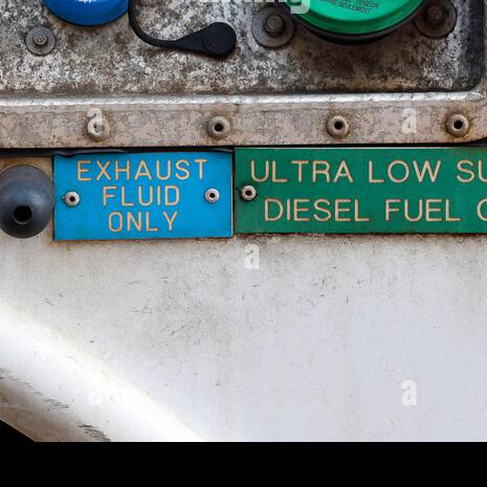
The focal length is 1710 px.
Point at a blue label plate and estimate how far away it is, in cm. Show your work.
Position in the image: (144, 196)
Edge pixels: (54, 198), (229, 195)
Apparent size = sqrt((229 - 54)^2 + (198 - 195)^2) = 175 px
Real size ≈ 8.4 cm
Distance = focal length * real size / apparent size = 1710 * 8.4 / 175 = 82.1 cm
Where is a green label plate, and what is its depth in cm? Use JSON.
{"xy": [415, 190], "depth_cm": 82.7}
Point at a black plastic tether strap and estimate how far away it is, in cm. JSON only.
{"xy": [197, 40], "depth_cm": 84.9}
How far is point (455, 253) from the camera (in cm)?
82.9
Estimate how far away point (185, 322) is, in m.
0.828
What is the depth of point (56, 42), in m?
0.850
